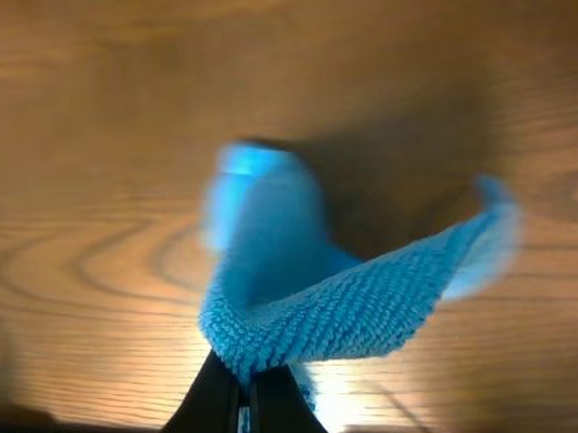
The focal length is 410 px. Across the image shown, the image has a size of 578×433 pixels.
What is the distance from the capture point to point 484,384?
317mm

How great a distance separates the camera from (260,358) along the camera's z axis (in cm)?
7.6

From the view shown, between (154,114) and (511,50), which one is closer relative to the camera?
(511,50)

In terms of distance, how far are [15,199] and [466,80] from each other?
45.4 centimetres

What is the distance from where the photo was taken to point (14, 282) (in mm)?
415

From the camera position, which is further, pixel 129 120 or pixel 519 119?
pixel 129 120

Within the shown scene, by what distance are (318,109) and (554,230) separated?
195 millimetres

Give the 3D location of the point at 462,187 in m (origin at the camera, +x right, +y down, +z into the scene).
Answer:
(0.130, -0.022, 0.322)

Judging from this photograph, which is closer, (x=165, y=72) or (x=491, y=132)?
(x=491, y=132)

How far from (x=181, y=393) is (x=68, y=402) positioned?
0.445ft

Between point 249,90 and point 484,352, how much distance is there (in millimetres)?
283

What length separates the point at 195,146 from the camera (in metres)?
0.370

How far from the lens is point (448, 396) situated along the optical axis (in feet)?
1.057

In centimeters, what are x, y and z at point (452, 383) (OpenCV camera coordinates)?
(12.2, 12.7, 32.1)

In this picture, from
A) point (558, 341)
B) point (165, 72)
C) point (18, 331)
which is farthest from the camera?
point (18, 331)

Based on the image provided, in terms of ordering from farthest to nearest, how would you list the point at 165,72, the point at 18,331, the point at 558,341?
1. the point at 18,331
2. the point at 165,72
3. the point at 558,341

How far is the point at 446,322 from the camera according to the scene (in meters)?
0.323

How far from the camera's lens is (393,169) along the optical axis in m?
0.333

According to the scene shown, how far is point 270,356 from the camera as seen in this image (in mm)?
76

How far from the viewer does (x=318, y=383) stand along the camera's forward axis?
1.123 ft

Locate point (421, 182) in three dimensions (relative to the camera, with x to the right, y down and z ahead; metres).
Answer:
(0.102, -0.026, 0.329)

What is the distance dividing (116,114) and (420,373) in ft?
1.178

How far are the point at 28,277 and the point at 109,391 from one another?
152 mm
